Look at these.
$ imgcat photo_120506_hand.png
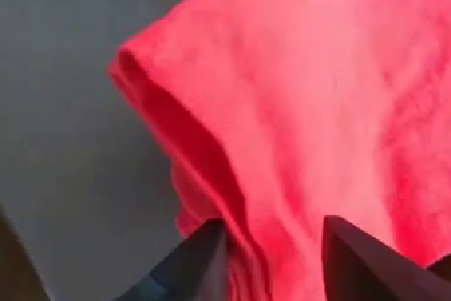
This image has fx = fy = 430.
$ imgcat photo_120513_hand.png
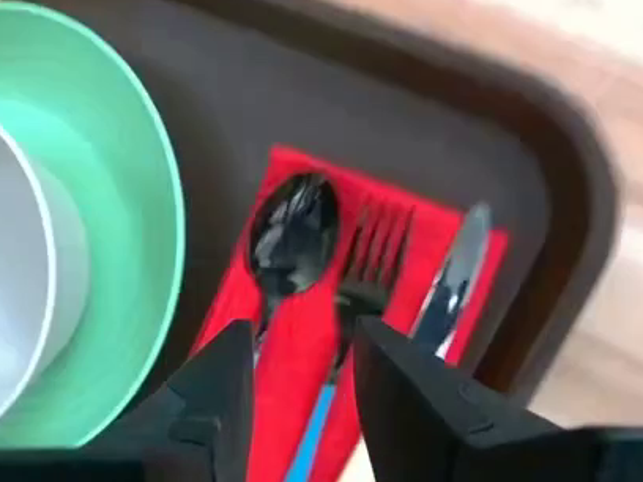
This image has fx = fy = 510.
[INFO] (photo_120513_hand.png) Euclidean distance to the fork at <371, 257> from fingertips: 13.8 cm.
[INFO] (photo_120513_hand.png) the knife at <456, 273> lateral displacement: Right by 8.1 cm.
